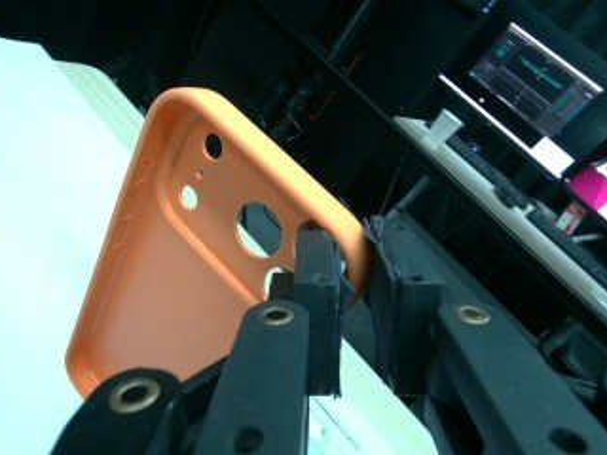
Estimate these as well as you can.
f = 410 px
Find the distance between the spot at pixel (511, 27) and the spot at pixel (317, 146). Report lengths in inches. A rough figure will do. 39 inches.
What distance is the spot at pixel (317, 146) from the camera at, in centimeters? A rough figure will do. 209 centimeters.
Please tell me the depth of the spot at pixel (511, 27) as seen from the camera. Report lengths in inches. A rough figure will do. 54 inches.
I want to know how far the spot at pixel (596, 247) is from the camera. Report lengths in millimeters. 1410 millimeters.
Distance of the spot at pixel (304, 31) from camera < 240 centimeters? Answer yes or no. Yes.
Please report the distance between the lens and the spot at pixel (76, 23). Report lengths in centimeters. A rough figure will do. 141 centimeters.
